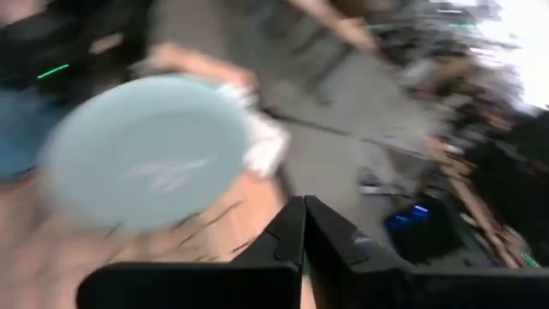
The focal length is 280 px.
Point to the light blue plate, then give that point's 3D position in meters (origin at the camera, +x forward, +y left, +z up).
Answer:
(147, 149), at (0.330, 0.154, 0.008)

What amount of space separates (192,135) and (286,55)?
3141 mm

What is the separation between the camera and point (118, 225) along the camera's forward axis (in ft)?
1.246

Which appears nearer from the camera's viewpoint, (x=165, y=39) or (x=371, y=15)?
(x=165, y=39)

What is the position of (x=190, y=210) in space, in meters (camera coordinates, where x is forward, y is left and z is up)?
(0.443, 0.138, -0.087)

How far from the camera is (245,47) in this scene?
2707 millimetres

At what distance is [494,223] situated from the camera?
75.96 inches

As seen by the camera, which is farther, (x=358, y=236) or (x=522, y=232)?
(x=522, y=232)

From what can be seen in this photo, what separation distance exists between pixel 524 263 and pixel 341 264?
262.3cm

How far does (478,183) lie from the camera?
2028 millimetres

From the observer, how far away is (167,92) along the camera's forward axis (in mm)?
303

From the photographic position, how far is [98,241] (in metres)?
0.413

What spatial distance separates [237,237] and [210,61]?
546 millimetres

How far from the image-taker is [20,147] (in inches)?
15.97

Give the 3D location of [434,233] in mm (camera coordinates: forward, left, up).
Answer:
(2287, -1316, -639)

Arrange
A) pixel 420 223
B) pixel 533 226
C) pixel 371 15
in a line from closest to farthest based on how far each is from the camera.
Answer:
pixel 533 226 → pixel 420 223 → pixel 371 15

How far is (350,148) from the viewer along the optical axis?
2990 millimetres

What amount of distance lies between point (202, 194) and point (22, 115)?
30.8 cm
